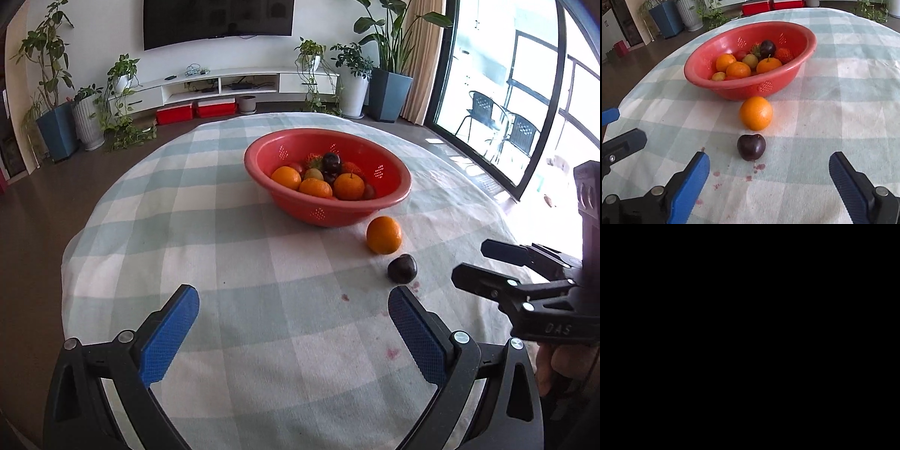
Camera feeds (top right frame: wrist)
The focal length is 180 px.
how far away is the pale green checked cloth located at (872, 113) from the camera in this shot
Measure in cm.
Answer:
19.5 cm
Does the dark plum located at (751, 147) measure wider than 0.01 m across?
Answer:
yes
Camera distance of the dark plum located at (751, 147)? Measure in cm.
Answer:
17.6 cm
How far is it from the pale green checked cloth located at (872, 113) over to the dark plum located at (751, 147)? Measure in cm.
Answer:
14.6 cm
